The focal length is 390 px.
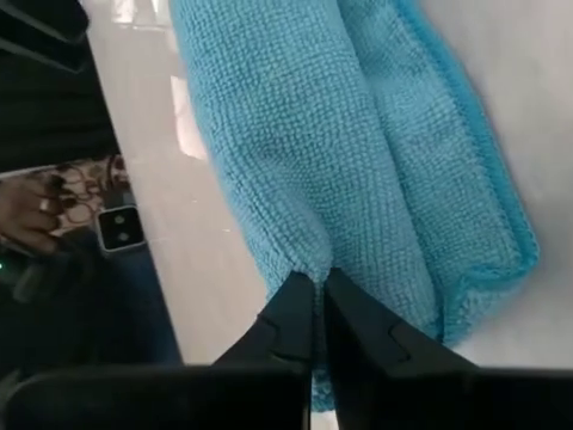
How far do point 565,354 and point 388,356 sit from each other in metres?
0.083

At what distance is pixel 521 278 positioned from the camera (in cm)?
10.8

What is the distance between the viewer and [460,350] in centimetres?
13.5

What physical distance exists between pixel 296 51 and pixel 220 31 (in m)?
0.024

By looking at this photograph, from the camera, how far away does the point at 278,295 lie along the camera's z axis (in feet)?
0.276

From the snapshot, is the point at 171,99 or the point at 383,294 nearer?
the point at 383,294

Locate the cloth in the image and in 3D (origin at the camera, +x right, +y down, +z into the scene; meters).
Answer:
[307,142], at (0.006, -0.021, 0.114)

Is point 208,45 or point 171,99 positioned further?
point 171,99

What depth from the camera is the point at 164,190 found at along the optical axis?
0.343 metres

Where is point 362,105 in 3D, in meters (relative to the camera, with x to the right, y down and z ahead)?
(0.023, -0.033, 0.118)

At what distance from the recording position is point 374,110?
0.120 meters

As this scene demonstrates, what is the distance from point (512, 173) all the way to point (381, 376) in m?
0.082

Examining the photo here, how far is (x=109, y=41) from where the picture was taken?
0.401m

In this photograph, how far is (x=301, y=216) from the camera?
10.7 cm

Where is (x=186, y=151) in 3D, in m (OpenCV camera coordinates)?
(-0.074, -0.048, 0.289)

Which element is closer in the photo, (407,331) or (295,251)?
(407,331)

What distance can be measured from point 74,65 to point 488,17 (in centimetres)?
15.5

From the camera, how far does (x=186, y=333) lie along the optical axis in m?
0.362
